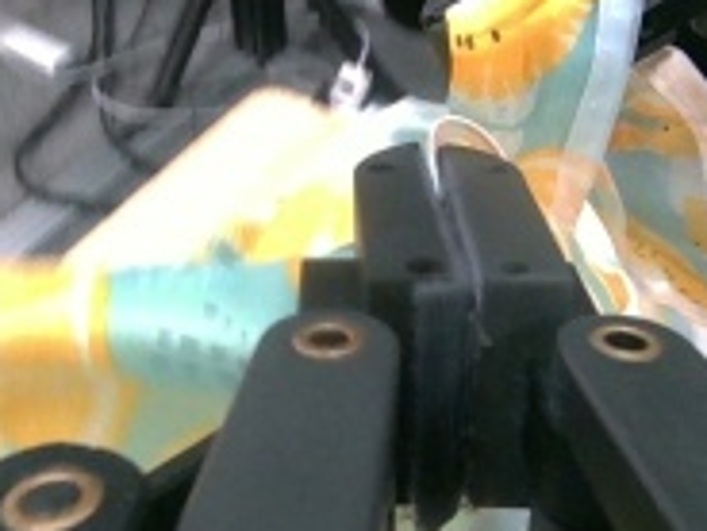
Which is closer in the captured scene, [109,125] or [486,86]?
[486,86]

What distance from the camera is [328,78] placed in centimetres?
166.3

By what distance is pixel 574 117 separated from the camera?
13.4 centimetres

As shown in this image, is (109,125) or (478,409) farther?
(109,125)

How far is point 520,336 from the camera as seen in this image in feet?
0.299

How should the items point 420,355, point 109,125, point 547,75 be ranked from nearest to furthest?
point 420,355, point 547,75, point 109,125

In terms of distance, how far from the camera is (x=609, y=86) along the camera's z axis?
13.3 centimetres

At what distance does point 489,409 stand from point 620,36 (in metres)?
0.070

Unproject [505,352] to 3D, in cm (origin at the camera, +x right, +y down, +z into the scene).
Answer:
(1.7, 1.0, 9.1)

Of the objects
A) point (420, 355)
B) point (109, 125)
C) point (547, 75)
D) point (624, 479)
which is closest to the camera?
point (624, 479)

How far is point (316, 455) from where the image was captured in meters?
0.066

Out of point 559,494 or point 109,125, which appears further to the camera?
point 109,125

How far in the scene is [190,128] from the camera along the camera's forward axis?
160.7 centimetres

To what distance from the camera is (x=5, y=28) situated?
175.9 centimetres

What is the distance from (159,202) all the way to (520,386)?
1.735 ft

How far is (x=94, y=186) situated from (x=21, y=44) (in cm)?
43.4

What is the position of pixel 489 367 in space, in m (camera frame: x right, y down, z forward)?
(0.015, 0.011, 0.092)

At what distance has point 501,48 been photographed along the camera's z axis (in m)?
0.135

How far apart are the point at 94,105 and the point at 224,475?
168.8 centimetres

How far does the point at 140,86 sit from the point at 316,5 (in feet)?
1.271

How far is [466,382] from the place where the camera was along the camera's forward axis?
92 millimetres

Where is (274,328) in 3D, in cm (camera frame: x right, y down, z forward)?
(-0.8, 0.6, 8.4)
